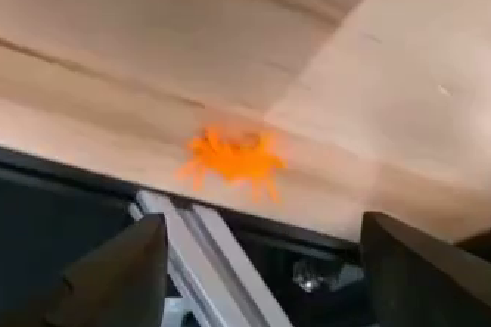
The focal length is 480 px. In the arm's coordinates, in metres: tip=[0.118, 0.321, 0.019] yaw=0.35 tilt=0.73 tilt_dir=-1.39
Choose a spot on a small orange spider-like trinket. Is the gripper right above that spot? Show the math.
Small orange spider-like trinket: at (241, 158)
Spot straight below the gripper: (281, 144)
Offset right in the picture ≈ -0.010 m
Offset up in the picture ≈ -0.009 m
Picture right, in the arm's axes = (cos(yaw), sin(yaw)) = (cos(0.35), sin(0.35)) = (0.939, 0.343)
Picture up, in the arm's axes = (-sin(yaw), cos(yaw)) = (-0.343, 0.939)
Move = offset right × picture right + offset up × picture up = -0.010 × (0.939, 0.343) + (-0.009) × (-0.343, 0.939) = (-0.006, -0.012) m
Goal = tip + move = (0.118, 0.321) + (-0.006, -0.012) = (0.112, 0.309) m
Length of the move = √((-0.006)² + (-0.012)²) = 0.013 m
Lined up (within 0.02 m)? 0.013 < 0.02, so yes
